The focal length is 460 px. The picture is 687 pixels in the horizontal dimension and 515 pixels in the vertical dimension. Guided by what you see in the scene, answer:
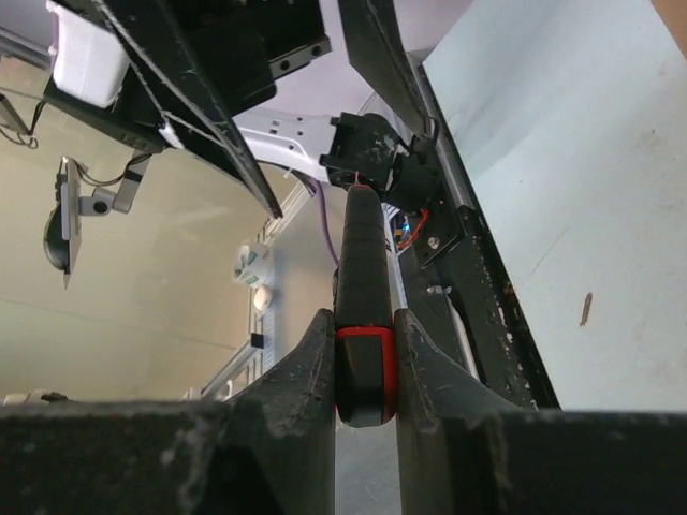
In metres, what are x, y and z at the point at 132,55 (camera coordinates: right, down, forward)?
(-0.093, -0.089, 0.209)

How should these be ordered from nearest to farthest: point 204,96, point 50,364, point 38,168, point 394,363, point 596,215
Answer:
point 394,363 < point 204,96 < point 596,215 < point 38,168 < point 50,364

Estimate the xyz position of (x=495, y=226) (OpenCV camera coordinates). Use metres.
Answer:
(0.161, -0.032, 0.481)

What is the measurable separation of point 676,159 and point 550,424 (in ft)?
1.300

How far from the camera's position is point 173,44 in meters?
0.188

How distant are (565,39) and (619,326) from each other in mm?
317

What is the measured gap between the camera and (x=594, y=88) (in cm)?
42.5

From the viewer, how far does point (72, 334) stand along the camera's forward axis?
1635 mm

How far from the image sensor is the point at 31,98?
788 millimetres

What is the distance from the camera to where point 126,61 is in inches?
15.75

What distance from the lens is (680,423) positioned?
0.037 metres

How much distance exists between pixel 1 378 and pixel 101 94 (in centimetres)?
170.1

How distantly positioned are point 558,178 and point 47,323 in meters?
1.686

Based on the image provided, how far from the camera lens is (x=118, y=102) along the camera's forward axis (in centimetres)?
49.0

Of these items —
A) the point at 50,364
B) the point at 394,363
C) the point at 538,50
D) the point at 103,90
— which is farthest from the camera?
the point at 50,364

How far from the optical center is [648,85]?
378mm

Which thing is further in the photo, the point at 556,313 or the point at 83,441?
the point at 556,313

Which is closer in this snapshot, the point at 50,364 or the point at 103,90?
the point at 103,90

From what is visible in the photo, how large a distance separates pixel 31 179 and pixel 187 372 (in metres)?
0.900

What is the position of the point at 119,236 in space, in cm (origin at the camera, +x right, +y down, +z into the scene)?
(-68.3, -6.4, 145.3)

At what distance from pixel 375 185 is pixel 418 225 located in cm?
9.6

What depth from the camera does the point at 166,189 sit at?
54.91 inches

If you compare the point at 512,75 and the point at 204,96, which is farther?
the point at 512,75
